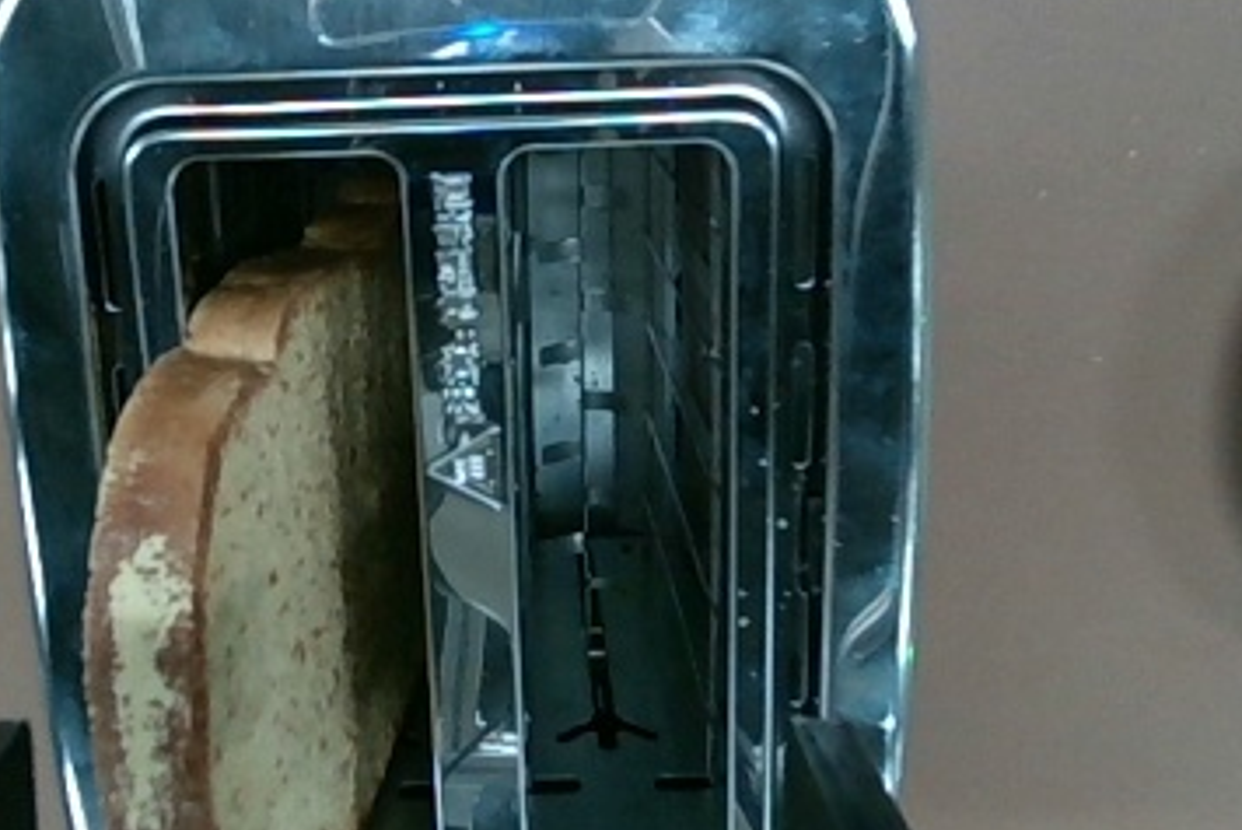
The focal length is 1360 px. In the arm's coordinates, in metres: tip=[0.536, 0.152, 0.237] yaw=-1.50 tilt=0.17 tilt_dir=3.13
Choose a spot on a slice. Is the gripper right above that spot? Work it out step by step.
Slice: at (257, 597)
Spot straight below the gripper: (439, 523)
Error right in the picture ≈ -0.026 m
Error up in the picture ≈ 0.001 m
Picture right, in the arm's axes = (cos(yaw), sin(yaw)) = (cos(-1.50), sin(-1.50)) = (0.071, -0.997)
Picture up, in the arm's axes = (-sin(yaw), cos(yaw)) = (0.997, 0.071)
Move = error right * picture right + error up * picture up = -0.026 * (0.071, -0.997) + 0.001 * (0.997, 0.071) = (-0.001, 0.026) m
Goal = tip + move = (0.536, 0.152) + (-0.001, 0.026) = (0.535, 0.178) m
Length of the move = sqrt((-0.001)^2 + 0.026^2) = 0.026 m
Lined up (within 0.02 m)? 0.026 >= 0.02, so no
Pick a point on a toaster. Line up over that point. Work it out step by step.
Toaster: at (593, 15)
Spot straight below the gripper: (439, 523)
Error right in the picture ≈ 0.026 m
Error up in the picture ≈ 0.082 m
Picture right, in the arm's axes = (cos(yaw), sin(yaw)) = (cos(-1.50), sin(-1.50)) = (0.071, -0.997)
Picture up, in the arm's axes = (-sin(yaw), cos(yaw)) = (0.997, 0.071)
Move = error right * picture right + error up * picture up = 0.026 * (0.071, -0.997) + 0.082 * (0.997, 0.071) = (0.084, -0.020) m
Goal = tip + move = (0.536, 0.152) + (0.084, -0.020) = (0.620, 0.132) m
Length of the move = sqrt(0.084^2 + (-0.020)^2) = 0.086 m
Lined up to begin with (within 0.02 m)? 0.086 >= 0.02, so no
